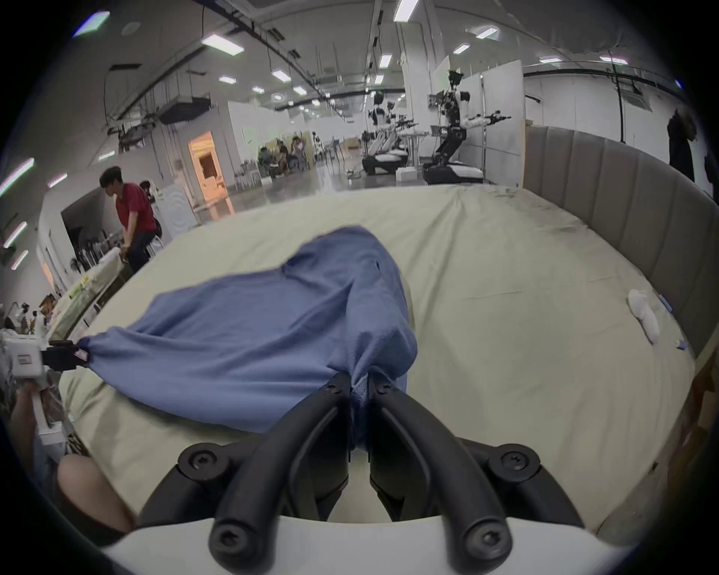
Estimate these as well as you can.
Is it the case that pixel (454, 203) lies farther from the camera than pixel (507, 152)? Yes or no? No
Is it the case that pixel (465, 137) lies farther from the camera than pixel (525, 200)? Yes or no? Yes
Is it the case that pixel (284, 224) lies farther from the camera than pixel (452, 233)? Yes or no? Yes
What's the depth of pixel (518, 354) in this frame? 8.1 inches
